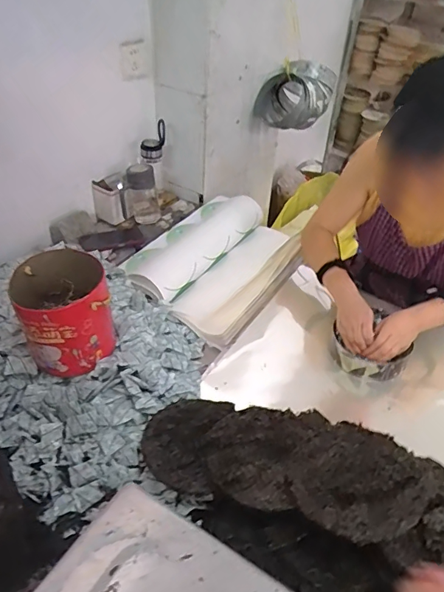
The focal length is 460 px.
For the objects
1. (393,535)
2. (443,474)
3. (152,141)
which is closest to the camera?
(393,535)

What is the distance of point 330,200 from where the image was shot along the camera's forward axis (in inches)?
42.55

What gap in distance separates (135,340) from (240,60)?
2.769 feet

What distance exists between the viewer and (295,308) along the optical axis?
3.831ft

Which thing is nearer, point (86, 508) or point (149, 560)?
point (149, 560)

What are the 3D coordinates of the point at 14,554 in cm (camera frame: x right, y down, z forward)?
(-27.9, 34.7, 61.6)

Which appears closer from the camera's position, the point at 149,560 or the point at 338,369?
the point at 149,560

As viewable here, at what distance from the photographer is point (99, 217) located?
4.119ft

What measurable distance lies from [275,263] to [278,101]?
627mm

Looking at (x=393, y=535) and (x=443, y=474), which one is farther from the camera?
(x=443, y=474)

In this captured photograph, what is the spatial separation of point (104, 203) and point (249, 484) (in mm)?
828

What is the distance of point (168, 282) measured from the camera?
42.64 inches

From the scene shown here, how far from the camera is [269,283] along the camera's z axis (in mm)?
1127

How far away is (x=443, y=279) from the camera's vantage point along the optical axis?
1.035 m

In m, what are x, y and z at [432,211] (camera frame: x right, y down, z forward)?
(0.435, -0.175, 0.949)

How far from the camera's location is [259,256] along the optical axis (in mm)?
1192

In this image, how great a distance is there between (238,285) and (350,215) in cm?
31.6

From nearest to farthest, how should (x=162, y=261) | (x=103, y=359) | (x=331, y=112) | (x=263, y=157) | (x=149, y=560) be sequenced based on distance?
(x=149, y=560) → (x=103, y=359) → (x=162, y=261) → (x=263, y=157) → (x=331, y=112)

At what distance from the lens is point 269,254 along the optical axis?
46.55 inches

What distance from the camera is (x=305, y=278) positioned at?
1.184 m

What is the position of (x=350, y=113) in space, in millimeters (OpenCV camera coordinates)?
(624, -887, 2236)

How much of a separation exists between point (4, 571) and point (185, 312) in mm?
581

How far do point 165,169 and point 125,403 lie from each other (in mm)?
740
